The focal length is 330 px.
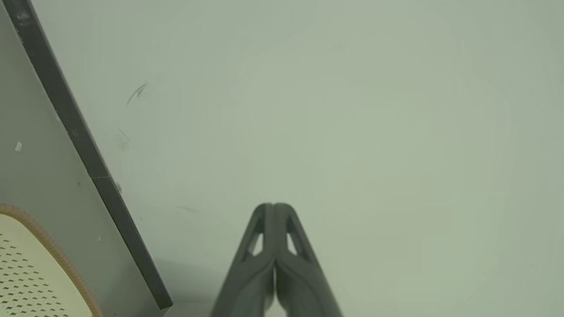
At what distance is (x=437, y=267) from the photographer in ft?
2.19

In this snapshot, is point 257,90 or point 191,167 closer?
point 257,90

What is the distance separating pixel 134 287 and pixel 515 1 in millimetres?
893

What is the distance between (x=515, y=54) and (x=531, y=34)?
1.26 inches

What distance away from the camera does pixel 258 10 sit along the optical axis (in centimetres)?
47.5

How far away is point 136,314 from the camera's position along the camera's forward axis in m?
0.73

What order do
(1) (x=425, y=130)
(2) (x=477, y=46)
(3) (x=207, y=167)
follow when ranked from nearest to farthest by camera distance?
(2) (x=477, y=46), (1) (x=425, y=130), (3) (x=207, y=167)

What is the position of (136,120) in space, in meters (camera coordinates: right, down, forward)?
(-0.262, -0.069, 0.581)

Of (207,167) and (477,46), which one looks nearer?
(477,46)

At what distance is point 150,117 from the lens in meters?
0.58

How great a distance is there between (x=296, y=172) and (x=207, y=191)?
0.601 feet

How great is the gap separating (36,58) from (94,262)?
391 millimetres

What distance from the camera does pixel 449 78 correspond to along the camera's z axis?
48.6 centimetres

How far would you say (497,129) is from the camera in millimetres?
512

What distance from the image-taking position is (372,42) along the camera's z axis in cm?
48.0

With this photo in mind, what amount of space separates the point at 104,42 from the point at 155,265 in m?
0.51

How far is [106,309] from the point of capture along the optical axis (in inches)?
25.47

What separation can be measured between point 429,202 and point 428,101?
0.20 m

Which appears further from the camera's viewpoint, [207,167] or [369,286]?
[369,286]

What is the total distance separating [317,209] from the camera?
0.64 meters

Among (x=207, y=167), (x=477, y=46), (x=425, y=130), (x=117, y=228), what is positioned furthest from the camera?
(x=117, y=228)

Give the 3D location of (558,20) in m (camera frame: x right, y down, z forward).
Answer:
(0.373, -0.186, 0.426)

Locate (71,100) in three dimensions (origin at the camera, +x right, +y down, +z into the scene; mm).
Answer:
(-376, -104, 569)
